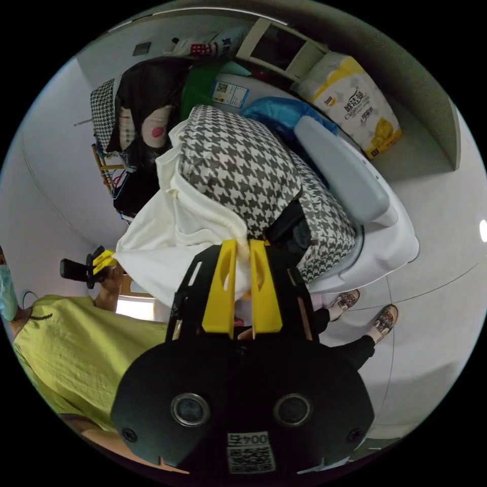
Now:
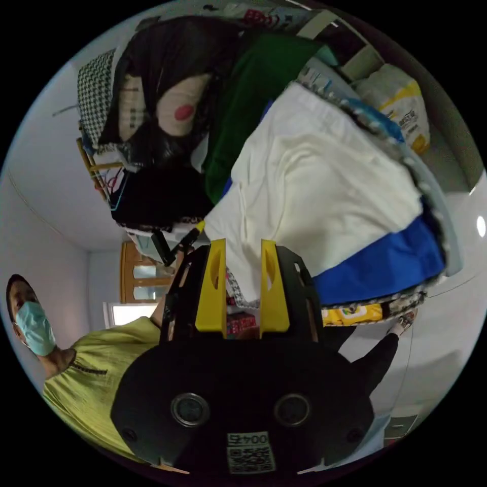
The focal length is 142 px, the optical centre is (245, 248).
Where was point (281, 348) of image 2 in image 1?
on the gripper
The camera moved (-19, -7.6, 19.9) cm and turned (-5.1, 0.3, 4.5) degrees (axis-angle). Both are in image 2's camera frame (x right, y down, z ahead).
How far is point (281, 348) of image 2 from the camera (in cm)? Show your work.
In image 1: it moves with the camera, so can't triangulate
Depth ≈ 4.7 cm
